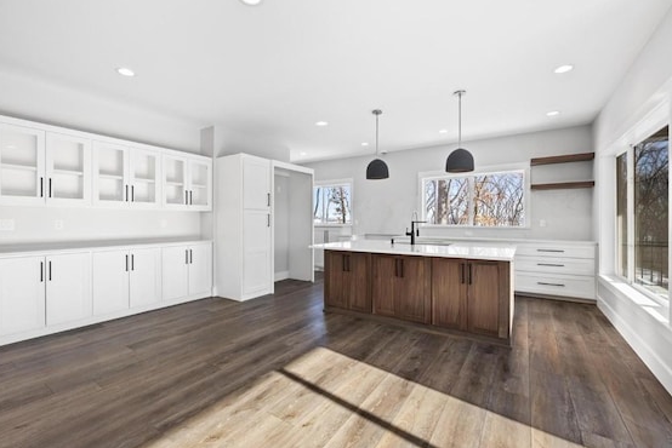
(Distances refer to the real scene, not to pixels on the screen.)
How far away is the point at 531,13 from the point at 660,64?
117 cm

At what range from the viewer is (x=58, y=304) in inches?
133

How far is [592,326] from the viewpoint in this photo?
12.8ft

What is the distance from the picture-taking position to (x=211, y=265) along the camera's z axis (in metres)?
5.08

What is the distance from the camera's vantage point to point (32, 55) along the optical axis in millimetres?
2880

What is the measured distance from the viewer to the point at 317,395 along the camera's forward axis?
90.2 inches

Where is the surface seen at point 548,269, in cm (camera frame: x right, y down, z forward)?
(331, 71, 518)

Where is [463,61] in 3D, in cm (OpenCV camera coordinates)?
(122, -157, 316)

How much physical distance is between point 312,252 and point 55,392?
182 inches

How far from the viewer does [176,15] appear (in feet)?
7.81

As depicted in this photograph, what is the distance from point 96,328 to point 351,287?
9.95 feet

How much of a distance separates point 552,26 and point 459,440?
3067mm

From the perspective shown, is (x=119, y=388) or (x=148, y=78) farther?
(x=148, y=78)

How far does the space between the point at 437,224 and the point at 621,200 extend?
2868 millimetres

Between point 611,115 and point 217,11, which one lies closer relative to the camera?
point 217,11

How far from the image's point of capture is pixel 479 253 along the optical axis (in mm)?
3461

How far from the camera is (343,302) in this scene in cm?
427

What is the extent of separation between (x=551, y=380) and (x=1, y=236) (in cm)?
537

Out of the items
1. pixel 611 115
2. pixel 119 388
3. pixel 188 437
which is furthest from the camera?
pixel 611 115

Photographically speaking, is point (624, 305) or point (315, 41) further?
point (624, 305)

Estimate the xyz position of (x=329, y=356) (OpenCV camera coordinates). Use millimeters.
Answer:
(-68, 1220, 2948)

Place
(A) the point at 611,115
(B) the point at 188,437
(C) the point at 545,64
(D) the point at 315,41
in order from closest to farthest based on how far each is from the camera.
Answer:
(B) the point at 188,437 < (D) the point at 315,41 < (C) the point at 545,64 < (A) the point at 611,115

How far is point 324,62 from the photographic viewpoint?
10.3 feet
